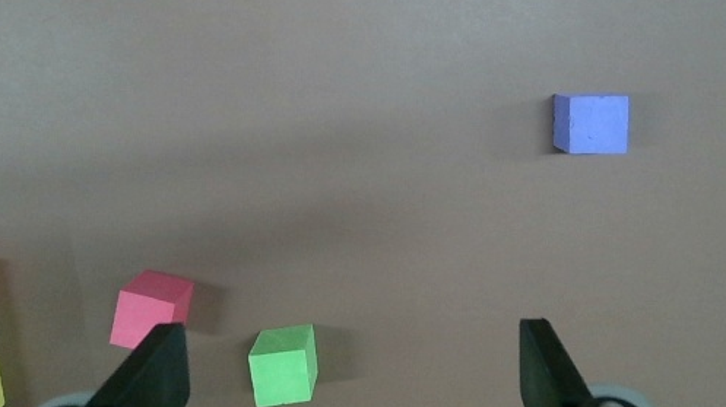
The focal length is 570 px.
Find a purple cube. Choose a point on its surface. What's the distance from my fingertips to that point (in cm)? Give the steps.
Where the fingertips would meet: at (354, 327), depth ≈ 16.4 cm
Purple cube: at (590, 123), depth ≈ 55.9 cm
Ahead = object depth - fingertip depth = 55.9 - 16.4 = 39.5 cm
Right of the fingertips ≈ 20.8 cm
Down from the fingertips ≈ -5.9 cm
Straight-line distance = √(ahead² + right² + down²) = √(39.5² + 20.8² + (-5.9)²) = 45.0 cm
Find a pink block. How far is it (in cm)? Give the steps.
Pixel: (157, 298)
Opposite edges: (116, 304), (186, 319)
Apparent span = √((186 - 116)² + (319 - 304)²) = 72 px
True span ≈ 7.3 cm
Depth = focal length · true span / apparent span = 570 · 7.3 / 72 = 57.8 cm
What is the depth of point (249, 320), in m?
0.647
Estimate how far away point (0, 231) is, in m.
0.636
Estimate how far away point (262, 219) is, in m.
0.634
